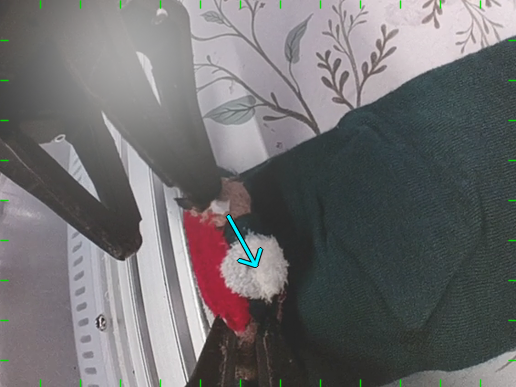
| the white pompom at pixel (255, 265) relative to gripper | Right: 0 centimeters; up: 3 centimeters; forward: 0 centimeters. |
